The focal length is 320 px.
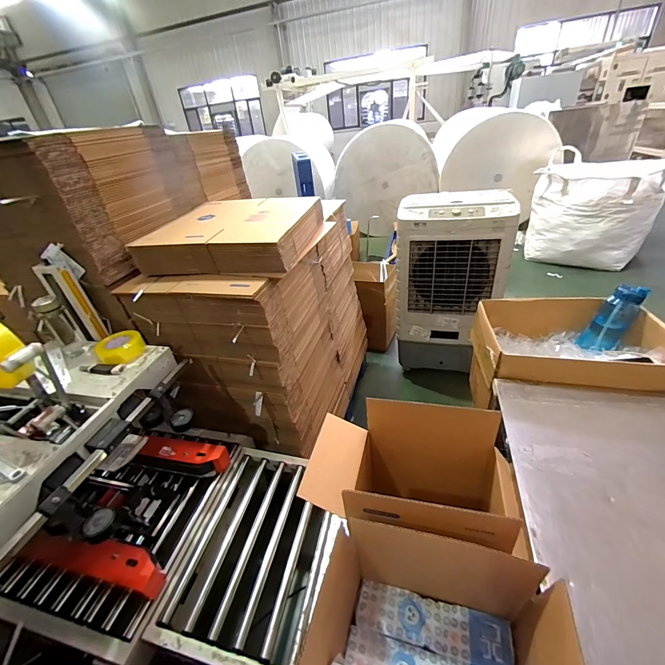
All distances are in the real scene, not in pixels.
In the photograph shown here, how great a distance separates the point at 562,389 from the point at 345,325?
1.282 metres

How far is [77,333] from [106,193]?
0.546 metres

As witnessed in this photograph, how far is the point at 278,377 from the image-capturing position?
1.252 meters

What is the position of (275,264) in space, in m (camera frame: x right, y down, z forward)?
(-0.200, -0.239, 1.118)

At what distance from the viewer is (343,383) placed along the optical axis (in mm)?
2065

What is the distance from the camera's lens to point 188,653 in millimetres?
873

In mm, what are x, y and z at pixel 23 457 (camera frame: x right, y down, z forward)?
(-819, 331, 848)

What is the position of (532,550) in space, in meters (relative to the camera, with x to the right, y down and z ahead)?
(0.430, 0.469, 0.686)

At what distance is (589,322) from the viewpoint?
1.378 metres

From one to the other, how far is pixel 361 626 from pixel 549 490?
55.2 cm

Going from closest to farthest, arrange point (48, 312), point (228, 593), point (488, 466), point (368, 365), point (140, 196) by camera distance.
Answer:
point (488, 466) < point (228, 593) < point (48, 312) < point (140, 196) < point (368, 365)

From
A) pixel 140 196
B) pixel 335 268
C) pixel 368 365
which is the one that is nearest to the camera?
pixel 140 196

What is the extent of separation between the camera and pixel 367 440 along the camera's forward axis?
3.083 feet

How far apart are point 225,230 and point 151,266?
1.120 ft

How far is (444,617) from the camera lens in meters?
0.724

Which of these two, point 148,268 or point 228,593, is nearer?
point 228,593

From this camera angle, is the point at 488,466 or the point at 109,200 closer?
the point at 488,466

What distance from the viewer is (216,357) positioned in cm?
130.7

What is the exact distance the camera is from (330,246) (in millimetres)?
1784

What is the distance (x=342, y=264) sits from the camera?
2025mm

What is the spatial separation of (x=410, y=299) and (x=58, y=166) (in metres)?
1.845

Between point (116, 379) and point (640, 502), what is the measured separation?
1.533 meters
